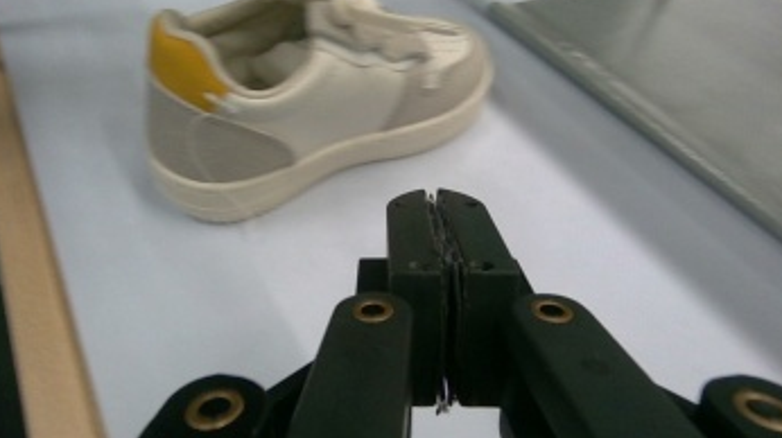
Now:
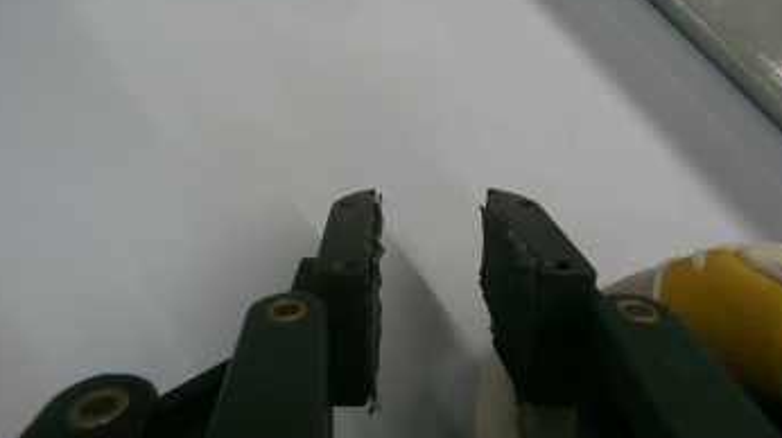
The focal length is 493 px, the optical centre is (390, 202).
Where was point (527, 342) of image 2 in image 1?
on the gripper
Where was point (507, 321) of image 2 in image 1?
on the gripper
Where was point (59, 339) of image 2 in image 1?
out of view
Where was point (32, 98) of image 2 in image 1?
hidden
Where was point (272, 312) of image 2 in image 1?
on the gripper
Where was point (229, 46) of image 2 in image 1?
hidden
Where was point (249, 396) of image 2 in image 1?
on the gripper
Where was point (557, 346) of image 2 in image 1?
on the gripper
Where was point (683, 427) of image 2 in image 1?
on the gripper
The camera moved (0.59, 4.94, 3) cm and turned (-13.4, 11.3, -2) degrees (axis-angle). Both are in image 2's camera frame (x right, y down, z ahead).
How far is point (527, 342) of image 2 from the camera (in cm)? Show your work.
Match in image 1: it moves with the camera, so can't triangulate
Estimated depth ≈ 7.0 cm
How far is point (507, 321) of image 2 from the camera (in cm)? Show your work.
Match in image 1: it moves with the camera, so can't triangulate
Estimated depth ≈ 7.9 cm
